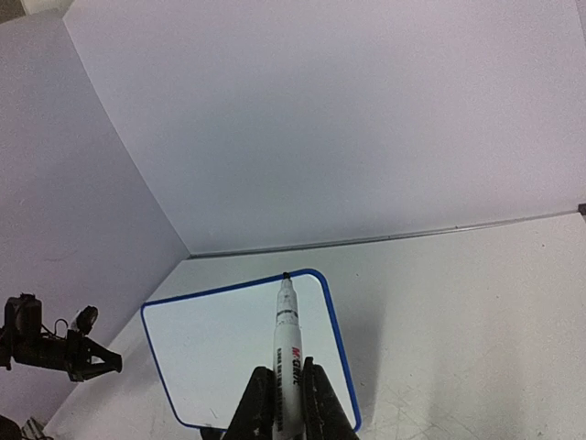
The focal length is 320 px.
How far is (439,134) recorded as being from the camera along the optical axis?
1.679ft

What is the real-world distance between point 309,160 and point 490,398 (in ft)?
1.793

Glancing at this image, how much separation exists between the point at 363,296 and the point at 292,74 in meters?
0.433

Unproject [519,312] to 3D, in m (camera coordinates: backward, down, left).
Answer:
(-0.356, 0.132, -0.335)

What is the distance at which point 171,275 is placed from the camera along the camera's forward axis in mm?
947

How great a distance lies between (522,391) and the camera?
0.873ft

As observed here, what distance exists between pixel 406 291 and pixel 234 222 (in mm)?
521

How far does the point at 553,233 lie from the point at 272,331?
1.685 ft

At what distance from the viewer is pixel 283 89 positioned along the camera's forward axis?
58.6cm

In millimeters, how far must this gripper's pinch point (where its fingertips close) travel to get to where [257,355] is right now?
287

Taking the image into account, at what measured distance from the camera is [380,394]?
0.366 metres

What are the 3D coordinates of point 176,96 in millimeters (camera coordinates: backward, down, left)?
(-698, -300, 270)

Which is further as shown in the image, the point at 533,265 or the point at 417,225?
the point at 417,225

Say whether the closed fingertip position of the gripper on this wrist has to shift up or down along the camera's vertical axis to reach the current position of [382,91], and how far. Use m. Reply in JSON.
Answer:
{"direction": "up", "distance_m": 0.280}

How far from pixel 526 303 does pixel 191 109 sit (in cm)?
77.9

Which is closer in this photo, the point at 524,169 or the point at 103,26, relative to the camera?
the point at 524,169

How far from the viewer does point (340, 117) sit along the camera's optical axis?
57.7 cm

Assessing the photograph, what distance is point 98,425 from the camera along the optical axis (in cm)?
48.1

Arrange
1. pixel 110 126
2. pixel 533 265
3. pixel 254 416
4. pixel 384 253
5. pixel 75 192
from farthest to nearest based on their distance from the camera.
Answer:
pixel 110 126, pixel 75 192, pixel 384 253, pixel 533 265, pixel 254 416

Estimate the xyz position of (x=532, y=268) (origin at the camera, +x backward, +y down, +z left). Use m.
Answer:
(-0.402, 0.078, -0.398)

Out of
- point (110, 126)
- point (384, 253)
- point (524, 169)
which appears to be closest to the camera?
point (524, 169)

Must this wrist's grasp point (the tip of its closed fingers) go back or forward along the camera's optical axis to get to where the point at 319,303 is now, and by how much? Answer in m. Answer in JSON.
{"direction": "forward", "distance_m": 0.231}

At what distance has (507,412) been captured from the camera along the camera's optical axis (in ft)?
0.844

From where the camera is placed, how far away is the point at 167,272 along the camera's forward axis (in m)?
0.977

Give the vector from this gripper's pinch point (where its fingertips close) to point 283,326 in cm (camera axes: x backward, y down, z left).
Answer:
(-1.3, -1.4, 0.4)

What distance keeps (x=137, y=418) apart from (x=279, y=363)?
0.582 metres

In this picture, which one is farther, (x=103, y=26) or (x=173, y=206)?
(x=173, y=206)
